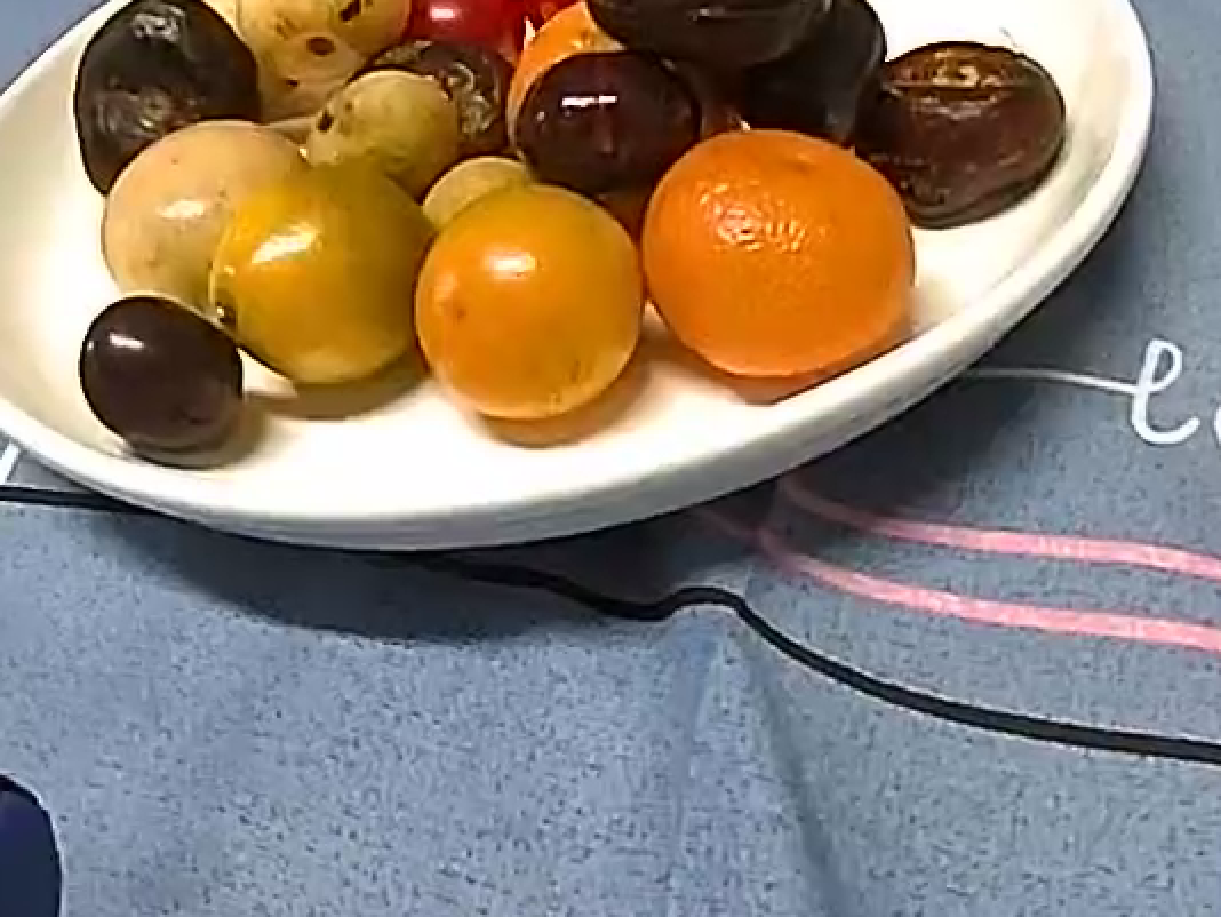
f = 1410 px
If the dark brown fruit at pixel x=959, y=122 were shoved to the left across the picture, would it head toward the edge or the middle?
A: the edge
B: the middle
B
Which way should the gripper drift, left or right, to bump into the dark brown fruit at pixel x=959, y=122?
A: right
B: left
A
